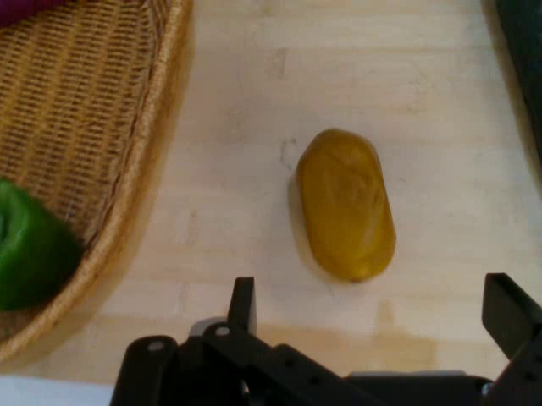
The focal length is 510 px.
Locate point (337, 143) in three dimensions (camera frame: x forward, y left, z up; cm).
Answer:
(29.3, -3.8, 3.4)

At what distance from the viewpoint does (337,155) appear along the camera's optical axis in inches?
11.40

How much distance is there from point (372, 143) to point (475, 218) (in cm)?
8.0

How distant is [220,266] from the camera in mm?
328

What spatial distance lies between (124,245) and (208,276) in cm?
6.0

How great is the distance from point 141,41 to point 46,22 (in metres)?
0.079

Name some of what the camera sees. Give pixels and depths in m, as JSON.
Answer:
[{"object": "green bell pepper", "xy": [30, 249], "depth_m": 0.274}, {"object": "wooden cutting board", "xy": [406, 76], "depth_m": 0.352}, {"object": "yellow-brown potato", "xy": [345, 203], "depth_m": 0.282}]

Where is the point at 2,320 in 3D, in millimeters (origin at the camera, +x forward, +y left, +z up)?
(318, 165, -73)

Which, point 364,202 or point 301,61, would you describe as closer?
point 364,202

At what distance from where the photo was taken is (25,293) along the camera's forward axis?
0.291m

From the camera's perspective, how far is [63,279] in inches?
12.39

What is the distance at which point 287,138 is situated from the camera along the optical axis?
350 mm

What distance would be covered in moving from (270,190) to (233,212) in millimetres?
29

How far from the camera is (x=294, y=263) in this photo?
0.322 m

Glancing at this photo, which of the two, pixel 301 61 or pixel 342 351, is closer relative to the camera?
pixel 342 351

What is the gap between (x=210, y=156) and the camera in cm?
35.3

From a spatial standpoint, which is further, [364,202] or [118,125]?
[118,125]

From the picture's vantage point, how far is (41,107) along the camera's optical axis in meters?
0.372
